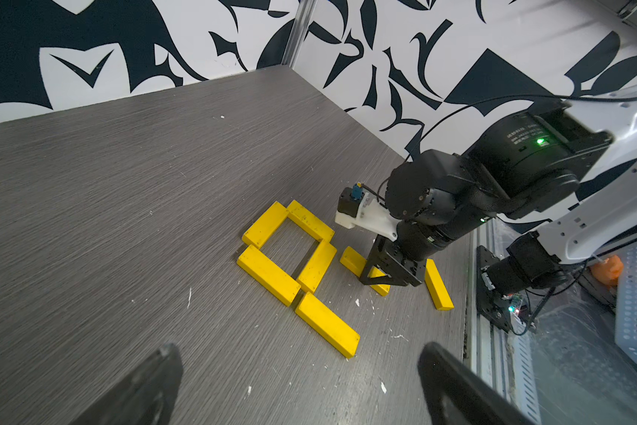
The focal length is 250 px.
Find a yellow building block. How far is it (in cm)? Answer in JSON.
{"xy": [312, 311], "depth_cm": 33.0}
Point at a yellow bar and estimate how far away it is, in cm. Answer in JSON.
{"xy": [312, 273], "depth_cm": 36.6}
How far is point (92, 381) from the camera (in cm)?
22.2
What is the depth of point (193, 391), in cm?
24.6
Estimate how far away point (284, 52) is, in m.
0.792
